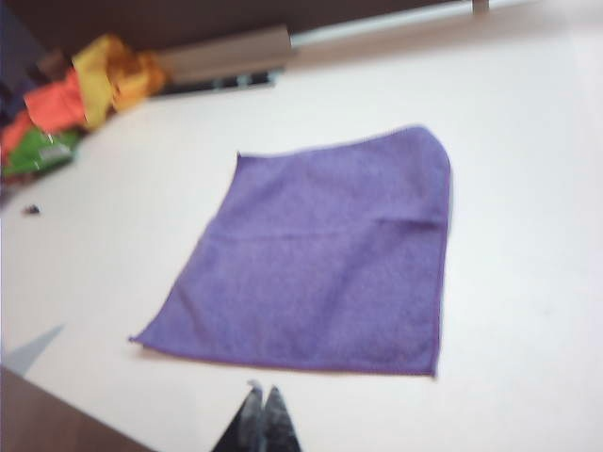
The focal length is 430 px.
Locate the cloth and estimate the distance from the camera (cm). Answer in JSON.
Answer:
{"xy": [321, 260], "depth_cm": 42.7}

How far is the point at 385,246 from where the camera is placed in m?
0.40

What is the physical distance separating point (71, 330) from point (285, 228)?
28.0cm

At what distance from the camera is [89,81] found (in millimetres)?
900

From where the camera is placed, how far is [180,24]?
0.87m

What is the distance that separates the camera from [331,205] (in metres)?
0.47

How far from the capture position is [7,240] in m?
0.73

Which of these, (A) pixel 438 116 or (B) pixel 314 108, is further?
(B) pixel 314 108

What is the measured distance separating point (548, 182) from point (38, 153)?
0.86 meters

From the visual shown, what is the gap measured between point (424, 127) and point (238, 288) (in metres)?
0.27

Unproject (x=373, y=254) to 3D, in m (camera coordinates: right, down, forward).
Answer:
(0.063, 0.028, 0.402)

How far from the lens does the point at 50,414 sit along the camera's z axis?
1.409 feet

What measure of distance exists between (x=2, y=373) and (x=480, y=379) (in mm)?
522

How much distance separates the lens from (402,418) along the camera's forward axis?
0.30 m

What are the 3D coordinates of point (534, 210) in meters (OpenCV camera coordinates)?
(0.198, -0.012, 0.374)

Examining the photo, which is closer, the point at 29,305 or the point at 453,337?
the point at 453,337

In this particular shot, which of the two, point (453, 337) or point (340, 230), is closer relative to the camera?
point (453, 337)

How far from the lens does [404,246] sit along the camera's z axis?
39.8 centimetres
